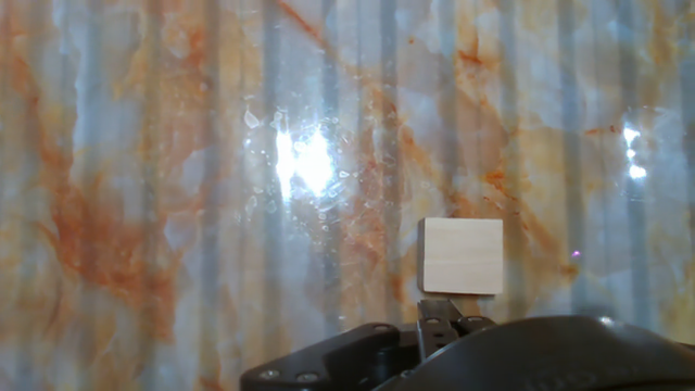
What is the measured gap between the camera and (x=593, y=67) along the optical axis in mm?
376

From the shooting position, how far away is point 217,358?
0.361 m

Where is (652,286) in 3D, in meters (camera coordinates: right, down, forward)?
(0.220, 0.065, 0.363)

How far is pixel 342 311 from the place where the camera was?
36.3 centimetres

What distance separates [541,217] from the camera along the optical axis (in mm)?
368

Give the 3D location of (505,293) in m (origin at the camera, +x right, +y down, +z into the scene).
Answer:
(0.112, 0.071, 0.364)

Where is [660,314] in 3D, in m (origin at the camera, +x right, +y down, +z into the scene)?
(0.225, 0.086, 0.362)

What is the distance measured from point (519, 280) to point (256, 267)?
0.641 feet

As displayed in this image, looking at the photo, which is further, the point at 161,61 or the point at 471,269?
the point at 161,61

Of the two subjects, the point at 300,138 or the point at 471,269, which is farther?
the point at 300,138

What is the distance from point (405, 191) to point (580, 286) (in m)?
0.146

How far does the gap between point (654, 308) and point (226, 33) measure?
381 mm

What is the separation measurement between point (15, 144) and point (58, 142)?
3.3 cm

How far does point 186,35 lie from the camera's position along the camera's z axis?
14.95 inches

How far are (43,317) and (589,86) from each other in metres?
0.443

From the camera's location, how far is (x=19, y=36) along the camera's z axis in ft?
1.247

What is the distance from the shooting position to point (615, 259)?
365 millimetres

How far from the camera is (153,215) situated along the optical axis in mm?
369

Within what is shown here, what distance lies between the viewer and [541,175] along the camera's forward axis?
1.213 ft

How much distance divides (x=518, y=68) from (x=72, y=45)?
34.3 centimetres

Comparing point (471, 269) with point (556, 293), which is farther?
point (556, 293)
